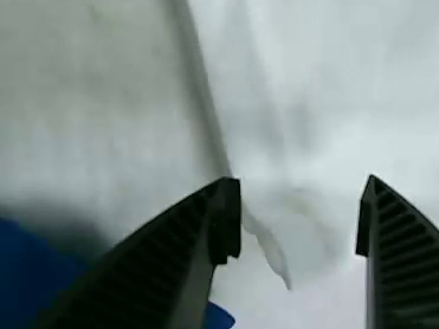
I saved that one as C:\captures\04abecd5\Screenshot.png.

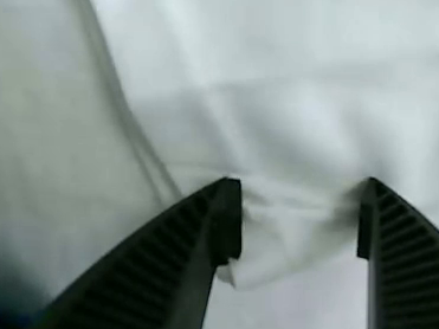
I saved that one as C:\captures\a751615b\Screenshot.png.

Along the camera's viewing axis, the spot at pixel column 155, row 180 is 13 centimeters out.
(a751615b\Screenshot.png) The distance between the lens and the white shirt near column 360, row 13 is 12 centimeters.
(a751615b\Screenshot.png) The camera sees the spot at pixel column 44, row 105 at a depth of 13 centimeters.
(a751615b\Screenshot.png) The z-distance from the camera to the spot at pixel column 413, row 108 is 13 centimeters.
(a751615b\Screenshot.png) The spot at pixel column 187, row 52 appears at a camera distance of 13 centimeters.
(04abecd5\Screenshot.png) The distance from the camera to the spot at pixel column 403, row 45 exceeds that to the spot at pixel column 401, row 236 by 3 centimeters.
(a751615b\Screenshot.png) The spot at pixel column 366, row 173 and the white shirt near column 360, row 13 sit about 4 centimeters from each other.
